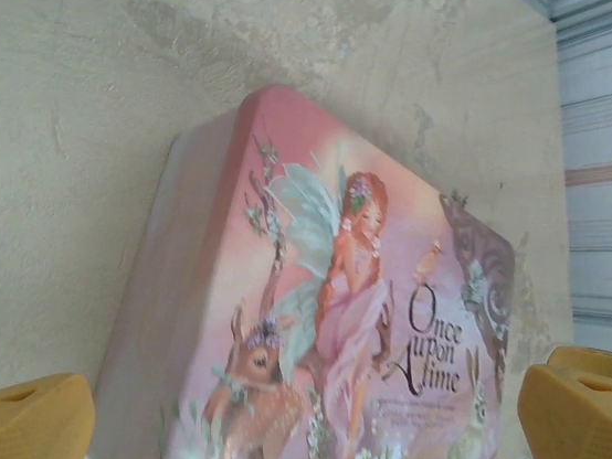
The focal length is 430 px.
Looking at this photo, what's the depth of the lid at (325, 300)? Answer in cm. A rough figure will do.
19 cm
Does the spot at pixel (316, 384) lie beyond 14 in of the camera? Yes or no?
no
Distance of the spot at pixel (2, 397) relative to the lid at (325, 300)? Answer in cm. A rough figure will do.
13 cm
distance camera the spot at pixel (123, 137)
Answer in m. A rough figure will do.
0.22 m
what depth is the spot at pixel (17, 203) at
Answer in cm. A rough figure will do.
18 cm
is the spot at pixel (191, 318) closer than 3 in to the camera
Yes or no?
no
